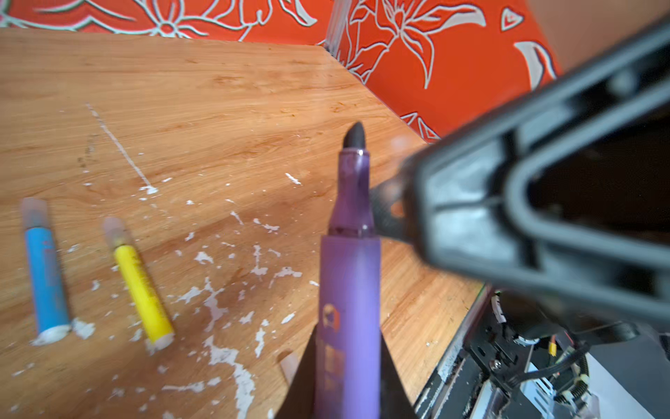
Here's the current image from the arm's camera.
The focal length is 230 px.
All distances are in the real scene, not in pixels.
Input: what is distance between the spot at pixel (309, 364) and the spot at pixel (110, 227)
Output: Roughly 277 mm.
Input: distance camera the spot at pixel (235, 221)
Output: Roughly 291 mm.
Input: dist the spot at pixel (235, 221) to the spot at pixel (239, 17)?
Output: Roughly 535 mm.
